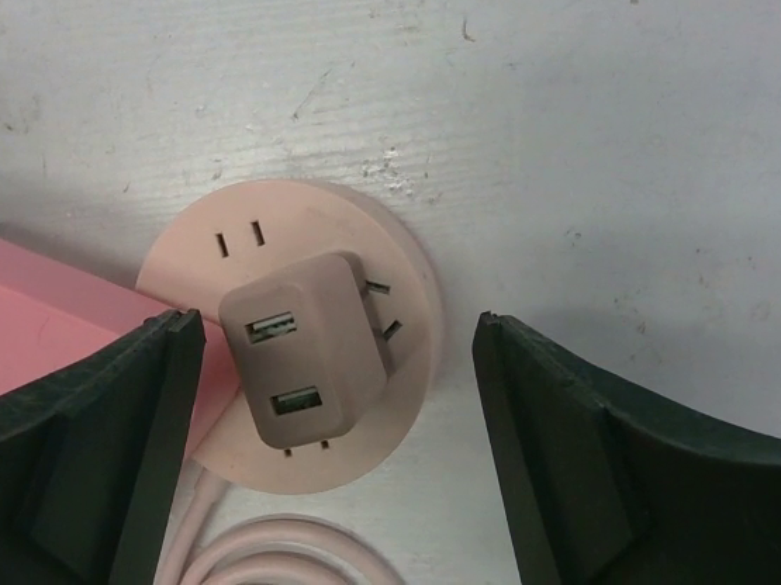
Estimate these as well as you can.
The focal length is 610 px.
(1) What forward advance puts the fingertips level with the round beige socket at pixel 270,222, in centimeters? Roughly is fine.
Solution: 5cm
(2) Gripper needs to go left or right to reach the round beige socket at pixel 270,222?
Solution: left
(3) Is the fingertip distance to the beige plug at pixel 304,339 shorter than 2cm? True or false?
Solution: true
